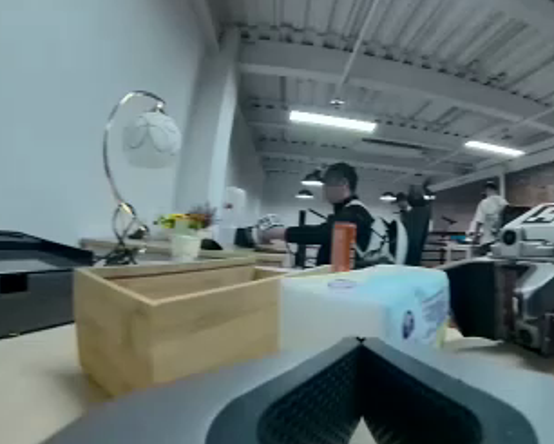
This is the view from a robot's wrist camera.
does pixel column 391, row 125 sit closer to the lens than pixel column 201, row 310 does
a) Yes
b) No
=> b
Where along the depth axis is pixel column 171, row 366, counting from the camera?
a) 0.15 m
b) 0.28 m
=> a
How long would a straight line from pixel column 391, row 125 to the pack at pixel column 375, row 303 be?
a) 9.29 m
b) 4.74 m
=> b
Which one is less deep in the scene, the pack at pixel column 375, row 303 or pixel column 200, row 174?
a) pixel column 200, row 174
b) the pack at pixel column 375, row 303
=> b
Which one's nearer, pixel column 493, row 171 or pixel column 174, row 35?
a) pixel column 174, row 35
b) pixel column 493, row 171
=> a
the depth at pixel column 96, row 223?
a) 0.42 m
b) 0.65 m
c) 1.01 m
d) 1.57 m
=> d
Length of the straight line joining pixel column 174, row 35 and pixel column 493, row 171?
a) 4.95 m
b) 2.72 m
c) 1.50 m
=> a
